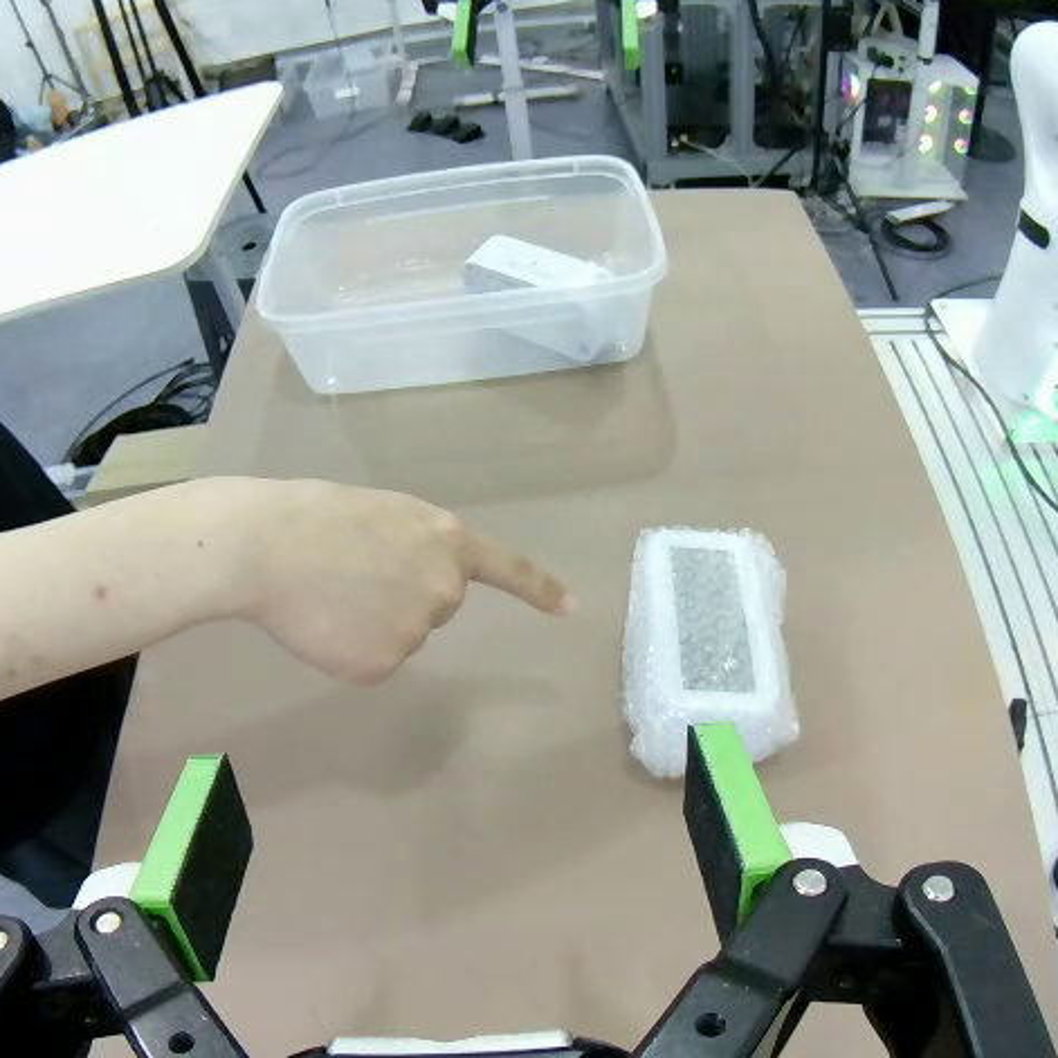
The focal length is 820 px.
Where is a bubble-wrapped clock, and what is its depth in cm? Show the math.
Position in the image: (708, 648)
Edges: (622, 657), (785, 641)
Span in pixels = sqrt((785 - 622)**2 + (657 - 641)**2) = 164 px
Physical span ~ 9.5 cm
Depth = focal length * physical span / span in pixels = 820 * 9.5 / 164 = 47.5 cm
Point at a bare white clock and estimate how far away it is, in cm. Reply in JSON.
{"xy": [533, 272], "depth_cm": 65.3}
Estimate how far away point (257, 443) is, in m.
0.680
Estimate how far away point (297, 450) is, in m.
0.666
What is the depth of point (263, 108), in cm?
119.7
